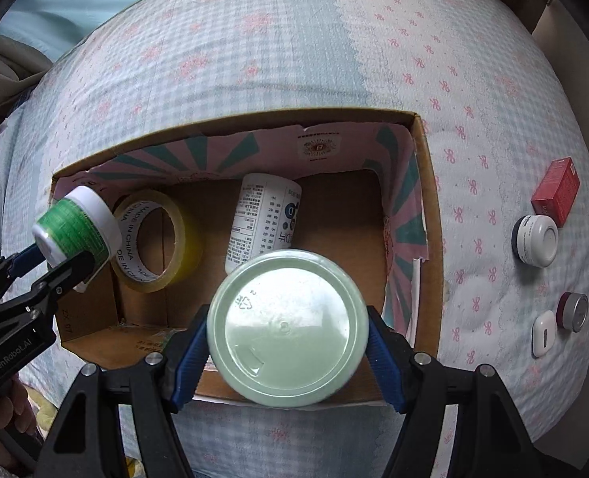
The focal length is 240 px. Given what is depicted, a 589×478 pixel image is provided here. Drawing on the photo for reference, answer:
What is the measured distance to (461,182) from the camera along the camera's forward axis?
0.20 metres

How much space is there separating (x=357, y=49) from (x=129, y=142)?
249mm

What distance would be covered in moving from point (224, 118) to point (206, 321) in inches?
4.22

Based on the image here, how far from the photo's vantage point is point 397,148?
0.14 metres

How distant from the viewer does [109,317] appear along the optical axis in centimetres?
20.4

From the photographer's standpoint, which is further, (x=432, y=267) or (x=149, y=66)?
(x=149, y=66)

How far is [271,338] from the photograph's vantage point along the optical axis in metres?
0.08

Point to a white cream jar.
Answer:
[535, 240]

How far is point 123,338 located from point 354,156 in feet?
0.87

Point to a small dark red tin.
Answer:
(573, 312)

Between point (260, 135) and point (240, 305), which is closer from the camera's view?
point (240, 305)

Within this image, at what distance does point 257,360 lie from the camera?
0.265ft

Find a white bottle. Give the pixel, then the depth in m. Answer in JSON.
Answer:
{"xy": [264, 223], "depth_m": 0.171}

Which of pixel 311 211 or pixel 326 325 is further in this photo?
pixel 311 211

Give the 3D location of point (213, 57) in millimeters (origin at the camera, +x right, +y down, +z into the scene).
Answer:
(-98, -228, 225)

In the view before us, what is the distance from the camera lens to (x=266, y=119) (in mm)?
123

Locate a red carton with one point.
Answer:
(557,191)

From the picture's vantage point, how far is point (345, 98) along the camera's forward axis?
0.21m

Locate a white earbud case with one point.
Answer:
(545, 333)

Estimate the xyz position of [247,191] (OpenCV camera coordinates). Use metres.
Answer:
(-0.035, -0.036, 0.176)

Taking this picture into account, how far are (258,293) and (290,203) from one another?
0.10m

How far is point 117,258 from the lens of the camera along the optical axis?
189 mm

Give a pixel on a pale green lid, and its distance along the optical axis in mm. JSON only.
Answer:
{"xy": [287, 333], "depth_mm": 84}
